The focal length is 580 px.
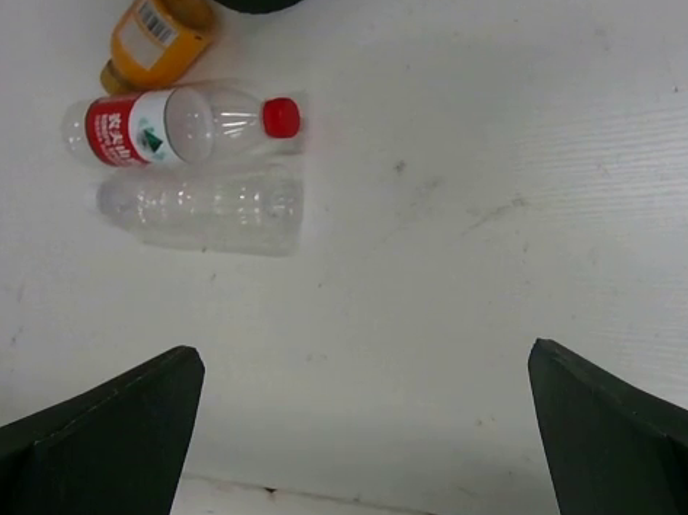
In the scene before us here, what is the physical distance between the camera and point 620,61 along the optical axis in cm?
38.9

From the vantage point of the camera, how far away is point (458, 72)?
440mm

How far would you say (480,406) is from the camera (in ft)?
1.36

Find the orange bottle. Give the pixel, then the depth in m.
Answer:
(156, 31), 0.489 m

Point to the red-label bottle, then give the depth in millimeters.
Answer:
[178,125], 483 millimeters

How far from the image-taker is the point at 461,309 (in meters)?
0.43

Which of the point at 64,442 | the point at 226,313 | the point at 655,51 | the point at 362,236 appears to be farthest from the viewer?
the point at 226,313

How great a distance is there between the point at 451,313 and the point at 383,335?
0.06 meters

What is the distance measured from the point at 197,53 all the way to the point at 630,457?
513 mm

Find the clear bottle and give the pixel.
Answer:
(200, 208)

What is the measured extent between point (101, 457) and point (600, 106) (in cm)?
39.3

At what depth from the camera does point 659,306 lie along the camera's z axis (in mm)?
367

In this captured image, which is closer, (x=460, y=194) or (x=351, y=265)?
(x=460, y=194)

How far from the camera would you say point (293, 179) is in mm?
499

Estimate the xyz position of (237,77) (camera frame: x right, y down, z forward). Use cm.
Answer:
(-9.5, -16.1, 53.1)

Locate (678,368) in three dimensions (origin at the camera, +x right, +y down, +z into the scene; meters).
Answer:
(0.221, 0.073, 0.360)

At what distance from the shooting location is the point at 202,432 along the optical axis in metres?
0.52

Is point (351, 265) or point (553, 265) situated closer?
point (553, 265)

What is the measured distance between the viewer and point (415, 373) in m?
0.44

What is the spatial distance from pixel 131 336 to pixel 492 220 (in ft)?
1.19
